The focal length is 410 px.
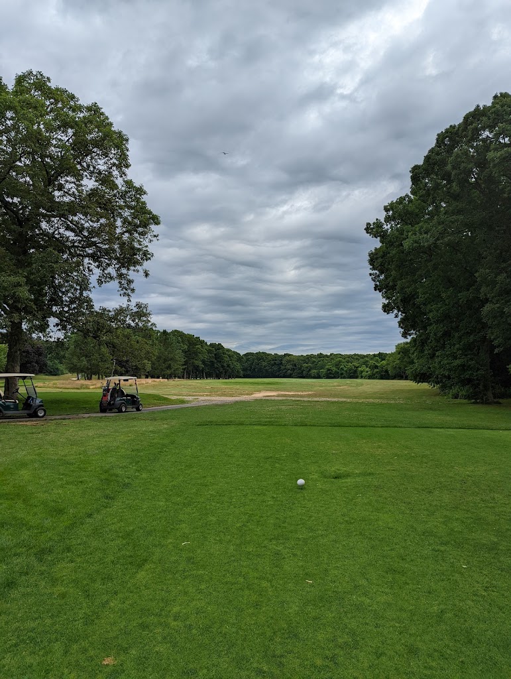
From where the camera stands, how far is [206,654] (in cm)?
348

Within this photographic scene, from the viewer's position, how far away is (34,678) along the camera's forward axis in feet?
10.8

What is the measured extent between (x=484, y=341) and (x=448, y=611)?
3403 centimetres

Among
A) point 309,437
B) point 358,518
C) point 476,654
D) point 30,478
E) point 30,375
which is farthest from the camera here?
point 30,375

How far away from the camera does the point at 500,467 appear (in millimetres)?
9695

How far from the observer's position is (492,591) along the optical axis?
449 cm

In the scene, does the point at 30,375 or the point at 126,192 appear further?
the point at 126,192

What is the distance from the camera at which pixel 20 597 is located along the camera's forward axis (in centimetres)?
455

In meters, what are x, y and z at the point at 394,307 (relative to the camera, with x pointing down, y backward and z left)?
(-3.04, -39.19, -13.10)

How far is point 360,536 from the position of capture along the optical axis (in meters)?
5.80

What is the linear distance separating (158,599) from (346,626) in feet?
6.27

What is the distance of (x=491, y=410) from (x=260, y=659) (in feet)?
98.5

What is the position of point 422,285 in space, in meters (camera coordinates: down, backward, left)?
(-4.47, -34.28, -13.81)

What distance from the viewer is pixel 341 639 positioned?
3668mm

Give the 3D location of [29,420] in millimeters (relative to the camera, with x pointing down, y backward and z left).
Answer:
(3992, -20547, 11204)

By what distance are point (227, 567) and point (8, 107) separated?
2561 centimetres

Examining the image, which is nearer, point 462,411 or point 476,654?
point 476,654

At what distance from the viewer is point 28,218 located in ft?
81.3

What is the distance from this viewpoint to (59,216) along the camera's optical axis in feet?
83.1

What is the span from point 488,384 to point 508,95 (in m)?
20.9

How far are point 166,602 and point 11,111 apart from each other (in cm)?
2602

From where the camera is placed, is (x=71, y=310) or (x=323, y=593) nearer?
(x=323, y=593)

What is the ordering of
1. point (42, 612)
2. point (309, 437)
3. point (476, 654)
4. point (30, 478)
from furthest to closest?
point (309, 437), point (30, 478), point (42, 612), point (476, 654)
